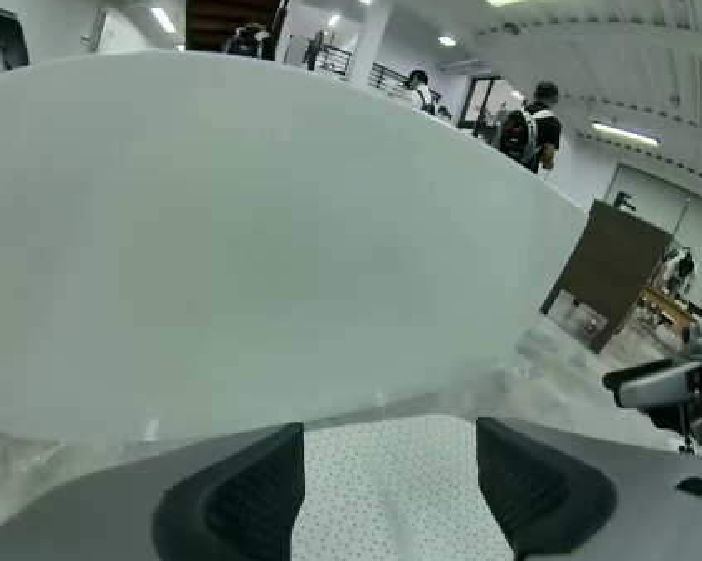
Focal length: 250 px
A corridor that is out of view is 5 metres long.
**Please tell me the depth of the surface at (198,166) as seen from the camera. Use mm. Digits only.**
222

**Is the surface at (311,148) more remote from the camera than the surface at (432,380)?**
No.

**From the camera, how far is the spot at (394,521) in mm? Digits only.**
318

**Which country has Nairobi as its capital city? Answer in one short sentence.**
Nairobi is the capital of Kenya.

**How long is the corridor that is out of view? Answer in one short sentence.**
The corridor is 5 metres long.

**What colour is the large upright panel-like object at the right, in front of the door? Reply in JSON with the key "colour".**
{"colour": "brown"}

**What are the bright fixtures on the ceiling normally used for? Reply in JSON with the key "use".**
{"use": "lighting the room"}

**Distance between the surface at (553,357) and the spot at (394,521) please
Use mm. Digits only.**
1015

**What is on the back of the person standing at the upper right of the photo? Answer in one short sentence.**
A backpack is on the person's back.

